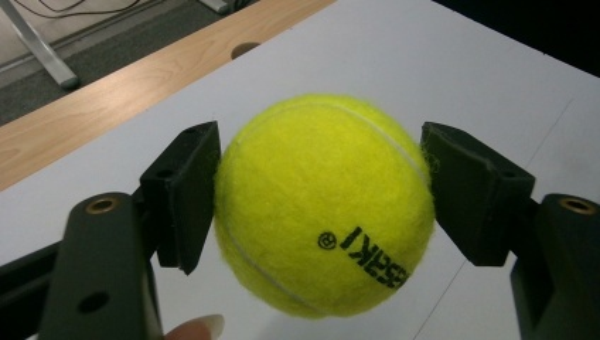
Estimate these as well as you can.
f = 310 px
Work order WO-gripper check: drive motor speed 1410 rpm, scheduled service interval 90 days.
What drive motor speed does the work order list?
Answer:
The work order lists a drive motor speed of 1410 rpm.
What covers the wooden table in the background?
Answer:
A large white sheet covers most of the wooden table.
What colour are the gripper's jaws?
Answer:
Black
how far apart the yellow tennis ball near (x=323, y=206) and the spot at pixel (x=338, y=265)
(Unit: m)
Answer:
0.014 m
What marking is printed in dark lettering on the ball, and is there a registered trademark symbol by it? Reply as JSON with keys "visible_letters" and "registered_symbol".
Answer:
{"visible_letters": "ASAKI", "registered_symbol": true}
I want to know how far the yellow tennis ball near (x=323, y=206) is from the camera. (Unit: m)
Answer:
0.066 m
From where this photo was taken, how far away is the spot at pixel (x=147, y=201) (m)?
Answer:
0.068 m
